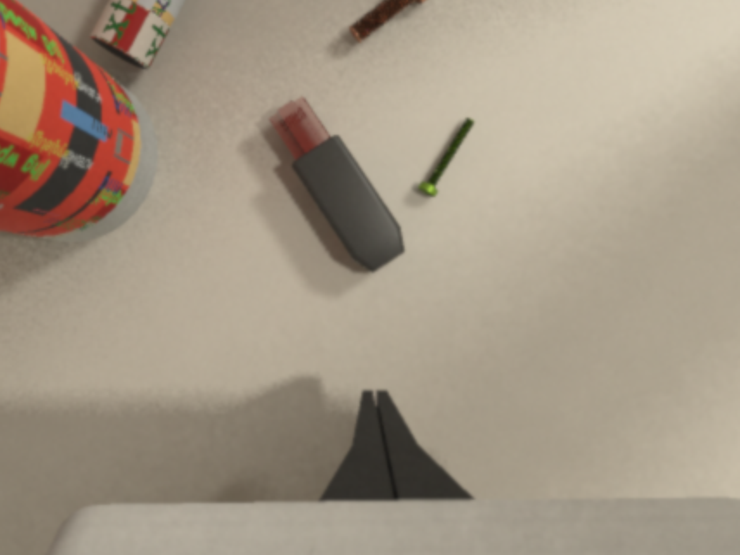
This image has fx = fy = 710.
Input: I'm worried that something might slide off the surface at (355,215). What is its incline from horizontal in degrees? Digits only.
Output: 0
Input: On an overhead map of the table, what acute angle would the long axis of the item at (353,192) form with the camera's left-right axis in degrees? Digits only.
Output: 57
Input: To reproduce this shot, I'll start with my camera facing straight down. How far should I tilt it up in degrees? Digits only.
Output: 3
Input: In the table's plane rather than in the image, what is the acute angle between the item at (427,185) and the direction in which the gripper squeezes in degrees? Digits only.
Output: 57
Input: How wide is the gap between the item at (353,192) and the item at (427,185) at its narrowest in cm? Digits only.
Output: 1.1
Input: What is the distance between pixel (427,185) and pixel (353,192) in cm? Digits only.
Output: 2.2
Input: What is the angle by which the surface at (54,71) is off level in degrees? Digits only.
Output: 90
